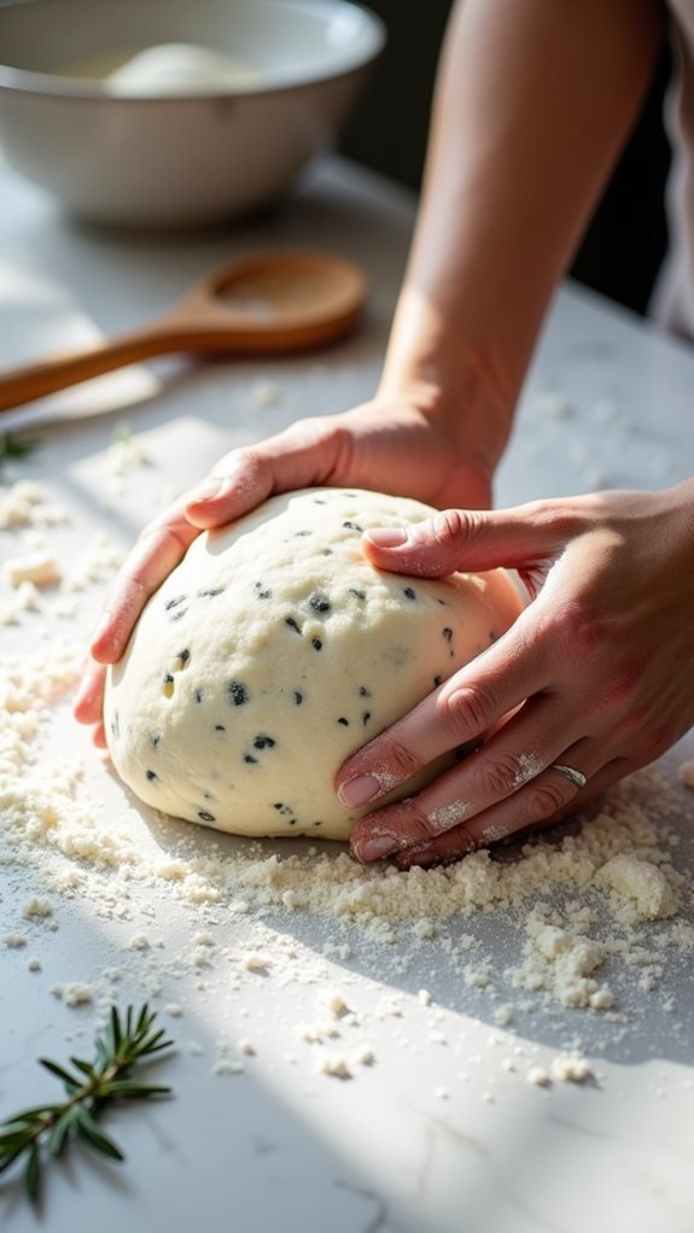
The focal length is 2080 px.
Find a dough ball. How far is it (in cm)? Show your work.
Pixel: (286, 662)
Edges: (127, 781), (497, 570)
Size in the image = sqrt((497 - 127)^2 + (781 - 570)^2) = 426 px
Real size ≈ 15.5 cm
Distance from the camera = focal length * real size / size in the image = 2080 * 15.5 / 426 = 75.7 cm
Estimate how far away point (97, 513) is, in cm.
96.8
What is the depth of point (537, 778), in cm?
75.1
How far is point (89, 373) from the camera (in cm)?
106.6
